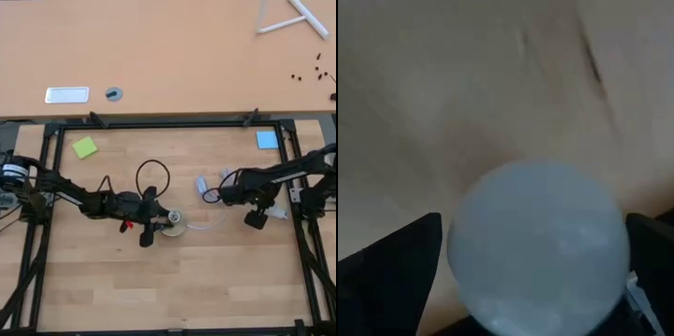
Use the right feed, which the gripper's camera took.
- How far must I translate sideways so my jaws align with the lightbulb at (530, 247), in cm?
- left: 0.3 centimeters
